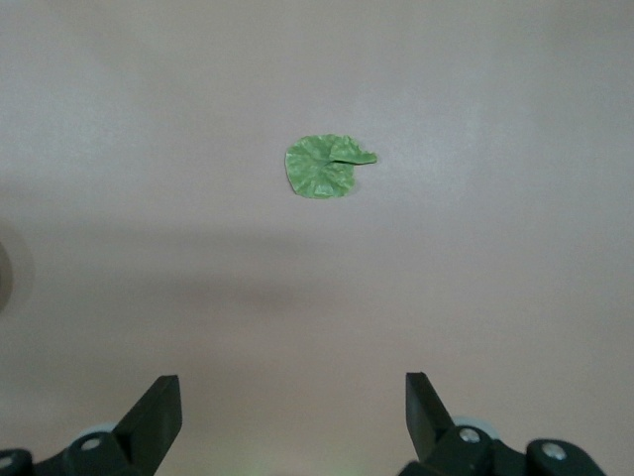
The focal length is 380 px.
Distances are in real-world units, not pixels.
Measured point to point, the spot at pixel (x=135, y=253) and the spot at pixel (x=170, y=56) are 323 mm apart.
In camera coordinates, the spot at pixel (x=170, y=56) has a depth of 596 mm.
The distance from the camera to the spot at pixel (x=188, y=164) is 618 mm.
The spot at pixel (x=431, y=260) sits 624 mm from the camera.
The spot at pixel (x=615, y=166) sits 591 mm from the camera.
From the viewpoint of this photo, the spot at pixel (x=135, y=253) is 642 mm away.
